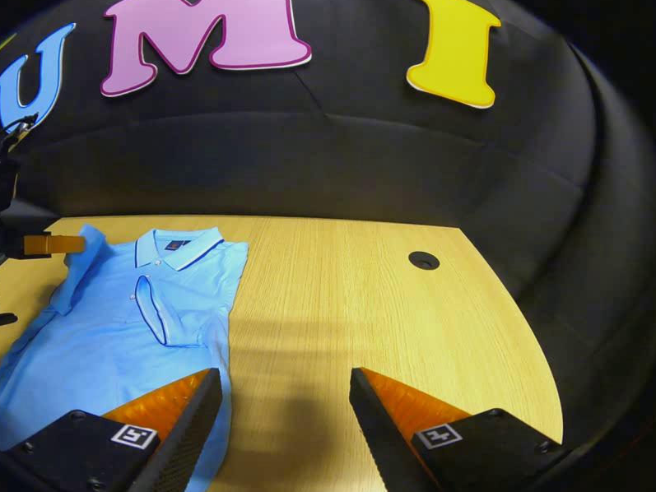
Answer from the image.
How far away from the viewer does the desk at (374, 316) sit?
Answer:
30.7 centimeters
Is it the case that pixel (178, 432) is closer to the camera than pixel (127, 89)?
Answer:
yes
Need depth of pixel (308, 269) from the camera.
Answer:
38.6 centimeters
